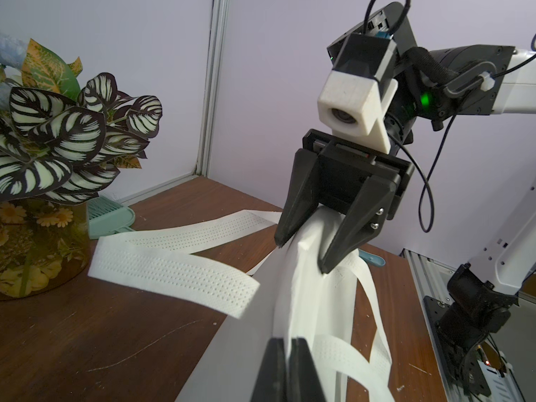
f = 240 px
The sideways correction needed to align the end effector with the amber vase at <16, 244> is 331 millimetres left.
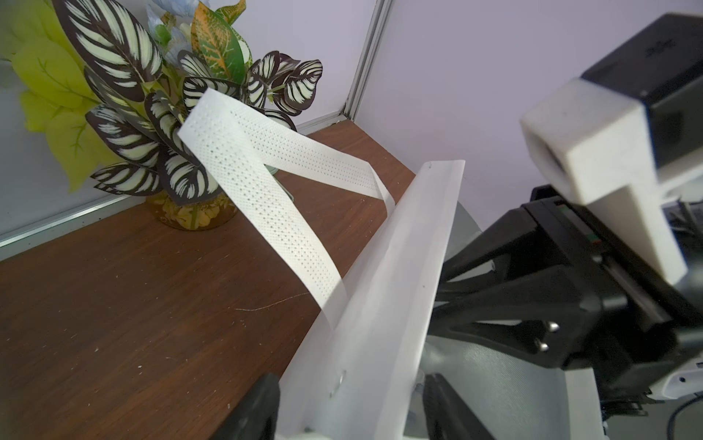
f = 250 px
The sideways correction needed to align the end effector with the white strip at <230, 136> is 57 millimetres left.
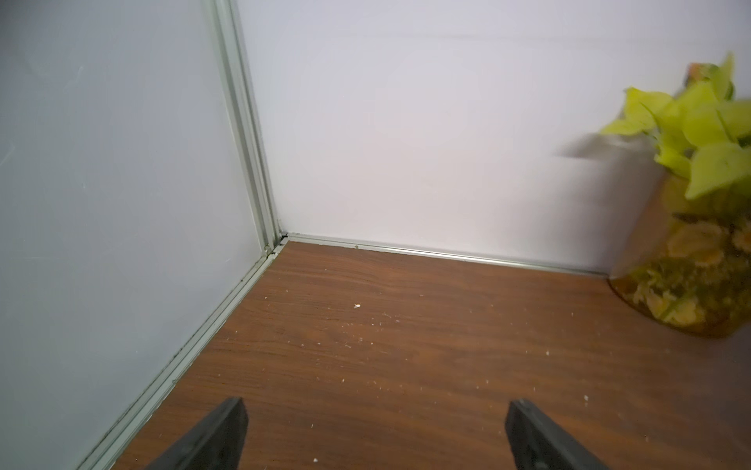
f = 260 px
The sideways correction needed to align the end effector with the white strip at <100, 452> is 252 millimetres left.
